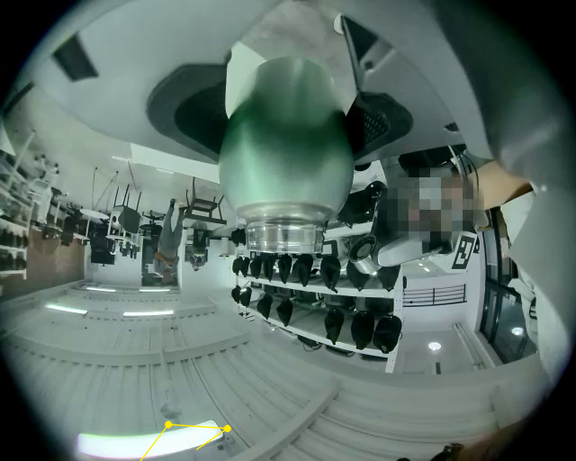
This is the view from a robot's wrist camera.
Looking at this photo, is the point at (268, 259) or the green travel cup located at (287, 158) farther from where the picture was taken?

Looks like the point at (268, 259).

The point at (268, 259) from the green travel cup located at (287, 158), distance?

Just about 1.3 m.

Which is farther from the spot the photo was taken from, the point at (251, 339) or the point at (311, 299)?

The point at (251, 339) sits farther back.

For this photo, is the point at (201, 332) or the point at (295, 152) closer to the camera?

The nearer one is the point at (295, 152).

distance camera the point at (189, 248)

I'd estimate 4.1 m.

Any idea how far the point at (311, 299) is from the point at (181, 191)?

The distance is about 2.6 m.

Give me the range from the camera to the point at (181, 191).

The depth is 2.0 m.

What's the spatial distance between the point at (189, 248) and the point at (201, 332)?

Best guess: 2.9 m.

